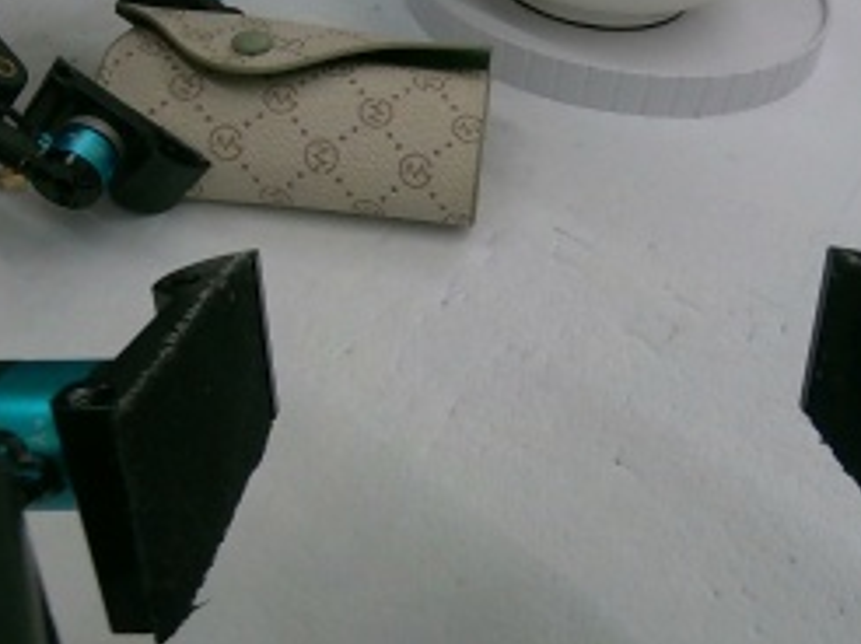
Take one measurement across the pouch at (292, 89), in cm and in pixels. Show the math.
True size ≈ 5.1 cm
Edges: (278, 203), (301, 22)
Size in the image = √((301 − 278)² + (203 − 22)²) = 182 px
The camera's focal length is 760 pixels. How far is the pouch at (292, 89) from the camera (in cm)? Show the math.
Depth = focal length × true size ÷ size in the image = 760 × 5.1 ÷ 182 = 21.3 cm
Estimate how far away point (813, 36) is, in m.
0.278
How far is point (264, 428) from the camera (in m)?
0.108
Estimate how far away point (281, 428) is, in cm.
16.2
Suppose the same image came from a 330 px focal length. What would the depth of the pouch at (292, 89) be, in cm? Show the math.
Depth = focal length × true size ÷ size in the image = 330 × 5.1 ÷ 182 = 9.2 cm
